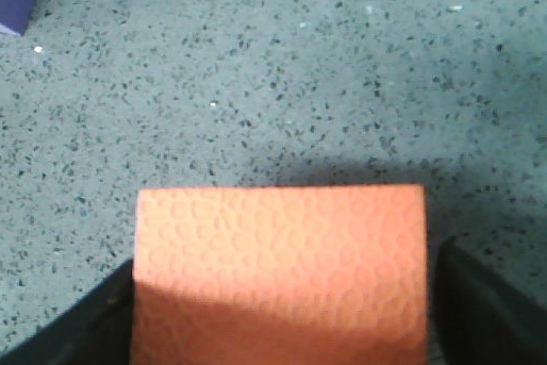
Give me the fingertip distance to the orange block. [centimetres] About 2.7 cm.
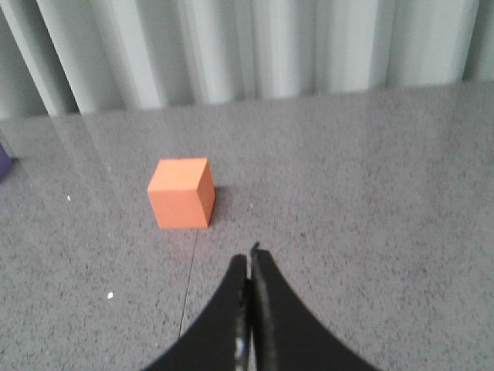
Give me the fingertip distance to the orange block. [centimetres] About 31.5 cm.
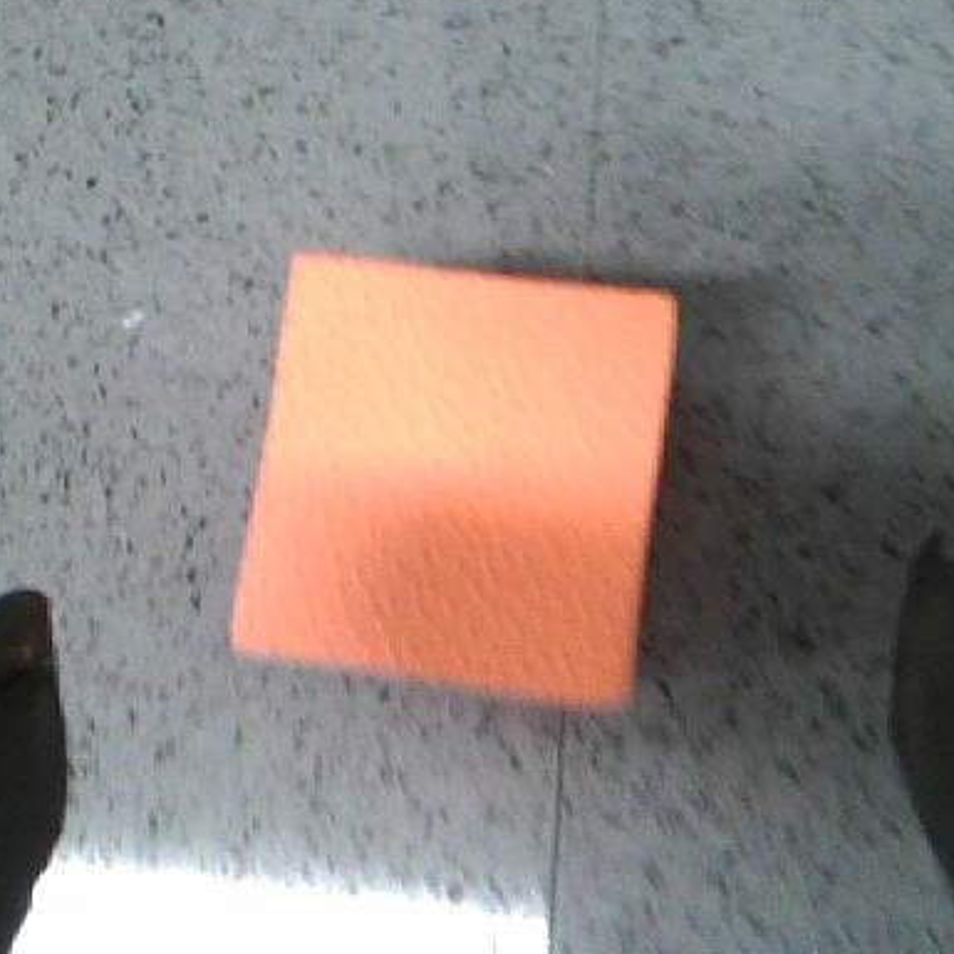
Give me the fingertip distance to the orange block. [centimetres] About 6.5 cm.
